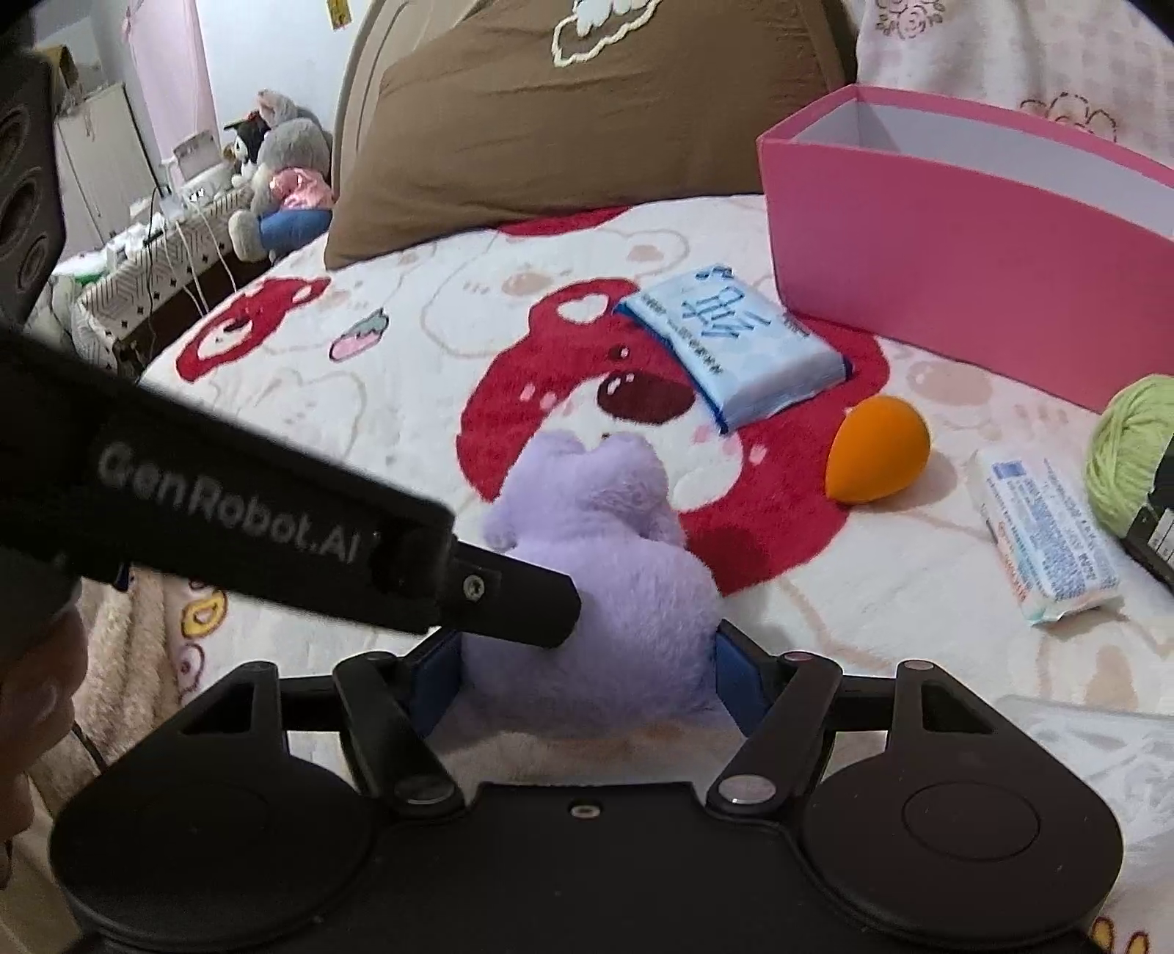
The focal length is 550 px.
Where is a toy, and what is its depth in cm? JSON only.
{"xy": [585, 514], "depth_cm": 13.8}
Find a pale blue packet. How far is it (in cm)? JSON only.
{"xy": [743, 349], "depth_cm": 26.5}
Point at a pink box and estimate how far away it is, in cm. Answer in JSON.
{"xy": [1009, 243], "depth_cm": 17.1}
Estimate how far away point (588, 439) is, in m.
0.272
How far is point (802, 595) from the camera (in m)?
0.189
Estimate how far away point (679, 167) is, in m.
0.416
